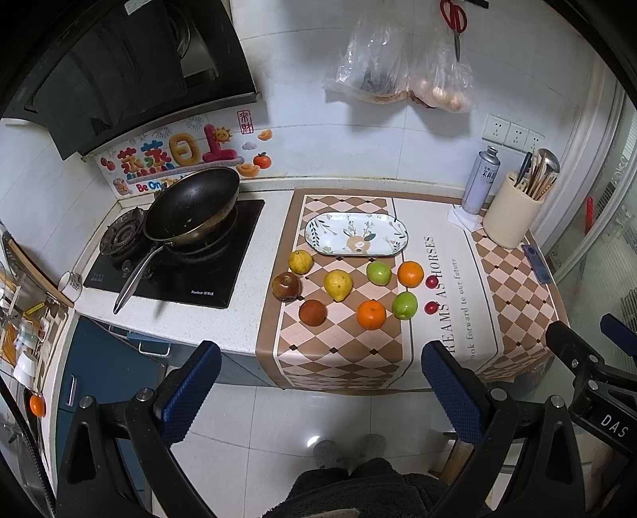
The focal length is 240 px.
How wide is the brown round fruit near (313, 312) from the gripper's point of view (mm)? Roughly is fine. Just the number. 58
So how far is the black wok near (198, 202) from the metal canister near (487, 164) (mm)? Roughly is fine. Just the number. 919
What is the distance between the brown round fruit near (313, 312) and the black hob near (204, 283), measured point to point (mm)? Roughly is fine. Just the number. 314
